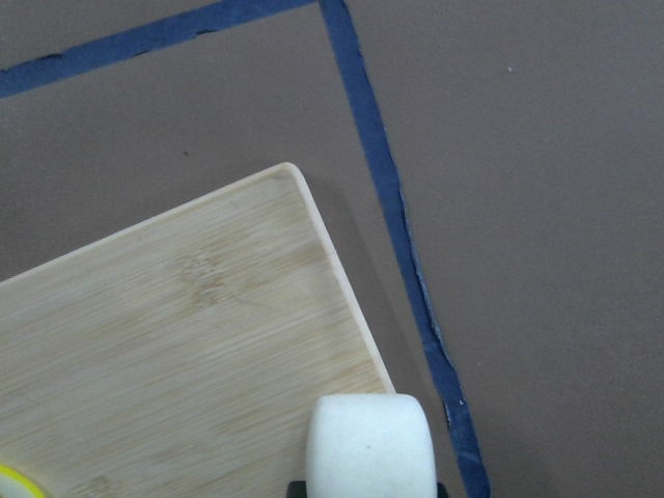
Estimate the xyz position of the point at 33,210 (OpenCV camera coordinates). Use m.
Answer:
(-0.106, -0.015, 0.172)

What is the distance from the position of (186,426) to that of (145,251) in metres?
0.063

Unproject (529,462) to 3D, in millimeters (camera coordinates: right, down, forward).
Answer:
(74, 80, 182)

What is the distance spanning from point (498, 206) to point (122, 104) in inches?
5.54

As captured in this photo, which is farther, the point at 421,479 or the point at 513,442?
the point at 513,442

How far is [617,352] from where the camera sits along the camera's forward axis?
0.182m

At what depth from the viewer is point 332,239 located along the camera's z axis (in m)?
0.174

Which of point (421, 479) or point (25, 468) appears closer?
point (421, 479)

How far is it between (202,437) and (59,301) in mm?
68

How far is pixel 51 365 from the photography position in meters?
0.166

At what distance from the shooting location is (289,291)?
0.168 meters

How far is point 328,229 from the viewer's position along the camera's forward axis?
17.3 cm

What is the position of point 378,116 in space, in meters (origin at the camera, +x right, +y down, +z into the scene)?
(0.017, -0.049, 0.175)

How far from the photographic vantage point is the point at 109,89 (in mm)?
171

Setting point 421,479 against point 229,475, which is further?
point 229,475

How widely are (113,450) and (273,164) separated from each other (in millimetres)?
115

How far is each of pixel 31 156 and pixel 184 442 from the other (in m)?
0.115

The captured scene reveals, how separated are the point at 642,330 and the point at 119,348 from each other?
0.628 ft

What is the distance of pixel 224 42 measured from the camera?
0.564ft

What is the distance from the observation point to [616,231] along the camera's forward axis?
180mm

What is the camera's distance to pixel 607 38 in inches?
6.99
